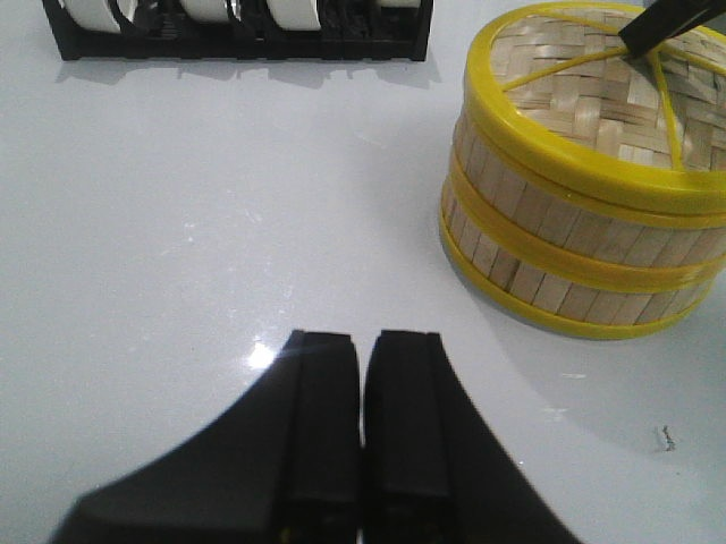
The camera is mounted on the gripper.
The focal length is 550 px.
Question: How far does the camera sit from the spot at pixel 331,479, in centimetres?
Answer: Maybe 7.2 cm.

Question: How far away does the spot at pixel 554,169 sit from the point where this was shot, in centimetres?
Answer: Approximately 31.6 cm.

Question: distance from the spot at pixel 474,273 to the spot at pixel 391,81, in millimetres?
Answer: 285 mm

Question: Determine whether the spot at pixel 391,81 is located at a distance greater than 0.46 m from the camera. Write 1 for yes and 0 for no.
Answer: 1

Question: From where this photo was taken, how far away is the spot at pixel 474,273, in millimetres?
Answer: I'd say 413 mm.

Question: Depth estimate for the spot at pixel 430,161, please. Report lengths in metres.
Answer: It's roughly 0.519 m from the lens.

